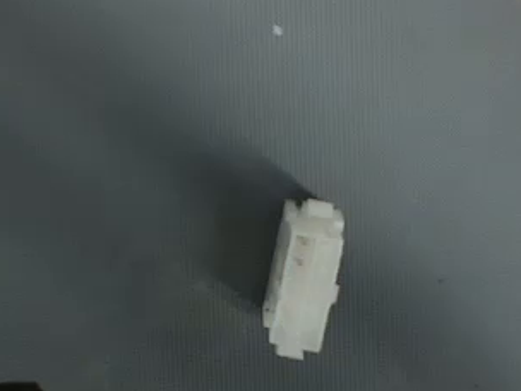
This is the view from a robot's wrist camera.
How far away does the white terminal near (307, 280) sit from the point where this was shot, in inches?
7.9
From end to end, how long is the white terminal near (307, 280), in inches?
1.3
